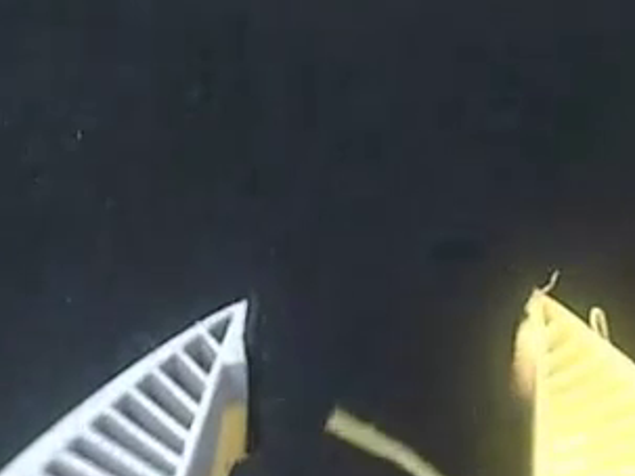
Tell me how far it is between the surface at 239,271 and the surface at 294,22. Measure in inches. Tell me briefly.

Roughly 2.8 in in a straight line.

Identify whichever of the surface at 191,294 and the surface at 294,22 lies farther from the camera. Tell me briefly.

The surface at 294,22 is further away.

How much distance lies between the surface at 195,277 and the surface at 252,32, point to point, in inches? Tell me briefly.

Around 2.7 in, point to point.

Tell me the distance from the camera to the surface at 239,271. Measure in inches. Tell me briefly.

The camera is 8.7 in from the surface at 239,271.

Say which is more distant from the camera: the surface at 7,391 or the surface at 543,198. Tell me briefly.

The surface at 543,198.

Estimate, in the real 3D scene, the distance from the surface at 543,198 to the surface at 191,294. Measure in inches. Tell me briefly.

roughly 3.6 in

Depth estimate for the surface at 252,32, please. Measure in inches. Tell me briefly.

Around 9.7 in.

